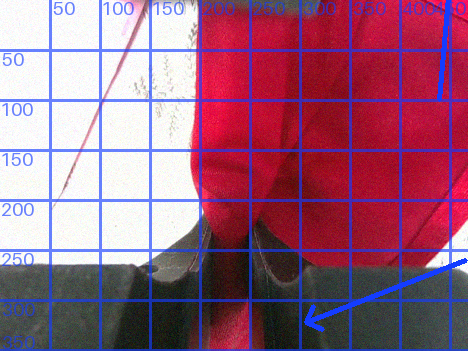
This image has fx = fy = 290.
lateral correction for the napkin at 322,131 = right
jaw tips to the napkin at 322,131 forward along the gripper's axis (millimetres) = 10
